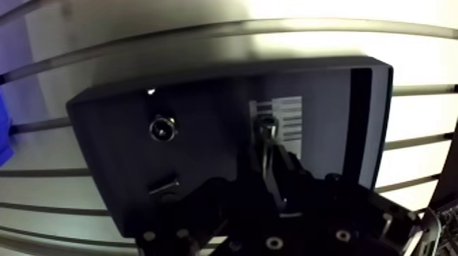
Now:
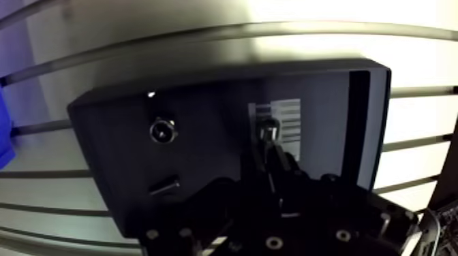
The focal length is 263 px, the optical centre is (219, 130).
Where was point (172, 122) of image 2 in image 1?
[172, 120]
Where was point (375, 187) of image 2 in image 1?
[377, 186]
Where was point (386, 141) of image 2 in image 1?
[387, 140]
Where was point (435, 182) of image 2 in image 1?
[436, 180]
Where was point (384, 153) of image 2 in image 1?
[386, 152]
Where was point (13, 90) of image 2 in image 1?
[11, 88]
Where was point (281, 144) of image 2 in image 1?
[282, 143]
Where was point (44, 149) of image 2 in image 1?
[43, 147]
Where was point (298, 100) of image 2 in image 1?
[300, 98]
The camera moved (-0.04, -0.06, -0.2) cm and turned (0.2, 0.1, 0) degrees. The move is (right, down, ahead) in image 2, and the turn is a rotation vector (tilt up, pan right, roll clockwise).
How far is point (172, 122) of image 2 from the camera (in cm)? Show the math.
Same point in image 1: (172, 120)
Lens distortion: small
Corrected for the turn = (172, 120) rotated by (-0.2, -0.1, 0) degrees = (172, 121)
Disparity in y = 121 - 122 = -1 px, too small to triangulate
Depth ≈ 17.1 cm
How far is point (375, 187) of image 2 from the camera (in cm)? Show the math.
Same point in image 1: (377, 186)
Lens distortion: too large to triangulate
Depth ≈ 21.1 cm
